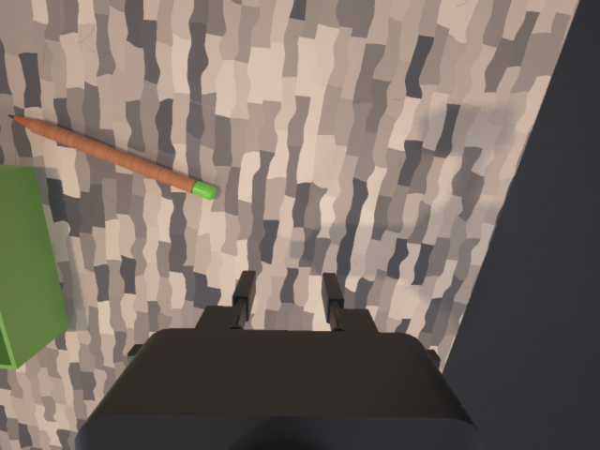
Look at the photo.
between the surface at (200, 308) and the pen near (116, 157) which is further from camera The more distant is the surface at (200, 308).
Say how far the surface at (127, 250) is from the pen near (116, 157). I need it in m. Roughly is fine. Looks like 0.07 m.
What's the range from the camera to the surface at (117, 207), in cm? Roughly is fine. 21 cm from the camera.
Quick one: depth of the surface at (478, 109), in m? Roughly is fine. About 0.18 m.
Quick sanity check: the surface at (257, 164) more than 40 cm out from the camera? No
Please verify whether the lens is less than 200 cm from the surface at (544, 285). Yes
